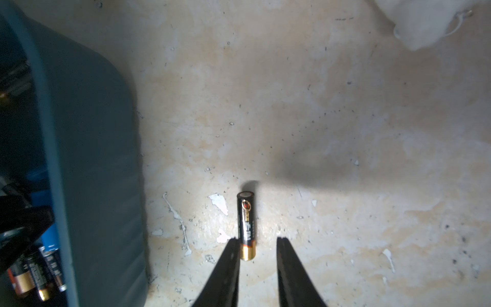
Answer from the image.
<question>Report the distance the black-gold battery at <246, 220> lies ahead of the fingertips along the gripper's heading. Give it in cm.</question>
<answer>3.3 cm</answer>
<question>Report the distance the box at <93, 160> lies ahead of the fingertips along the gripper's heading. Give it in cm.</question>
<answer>1.9 cm</answer>
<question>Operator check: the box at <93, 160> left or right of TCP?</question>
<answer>left</answer>
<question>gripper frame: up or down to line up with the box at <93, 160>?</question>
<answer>up</answer>
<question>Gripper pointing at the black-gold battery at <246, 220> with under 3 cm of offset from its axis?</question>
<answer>yes</answer>
